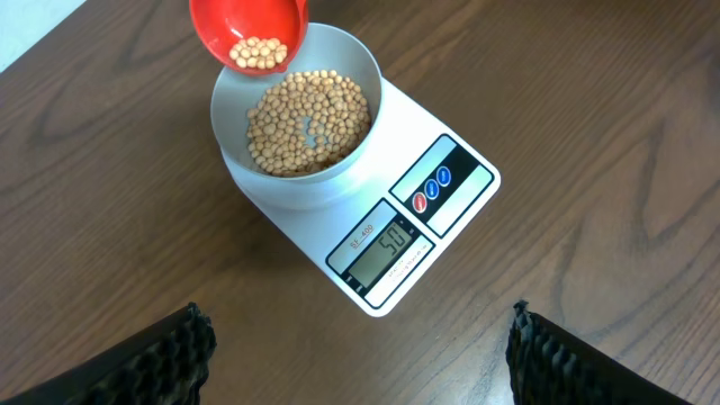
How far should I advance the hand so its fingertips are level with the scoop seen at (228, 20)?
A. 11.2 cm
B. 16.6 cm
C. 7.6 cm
B
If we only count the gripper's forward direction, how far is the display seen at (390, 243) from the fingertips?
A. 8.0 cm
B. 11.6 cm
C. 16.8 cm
C
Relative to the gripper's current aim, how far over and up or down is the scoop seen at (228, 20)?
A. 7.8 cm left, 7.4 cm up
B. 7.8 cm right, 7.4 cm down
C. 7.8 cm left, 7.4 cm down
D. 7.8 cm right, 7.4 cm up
A
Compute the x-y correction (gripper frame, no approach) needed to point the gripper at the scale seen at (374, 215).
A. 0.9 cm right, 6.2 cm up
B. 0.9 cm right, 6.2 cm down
B
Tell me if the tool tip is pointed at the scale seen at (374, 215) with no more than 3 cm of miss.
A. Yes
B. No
B
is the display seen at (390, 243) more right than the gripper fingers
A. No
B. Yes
B
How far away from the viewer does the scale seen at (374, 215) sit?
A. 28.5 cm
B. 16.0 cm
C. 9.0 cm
A
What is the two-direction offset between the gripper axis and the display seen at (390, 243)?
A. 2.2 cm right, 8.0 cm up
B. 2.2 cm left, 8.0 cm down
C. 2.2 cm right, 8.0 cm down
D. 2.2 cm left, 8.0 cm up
C
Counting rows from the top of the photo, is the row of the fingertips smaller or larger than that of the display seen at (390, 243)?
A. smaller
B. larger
B
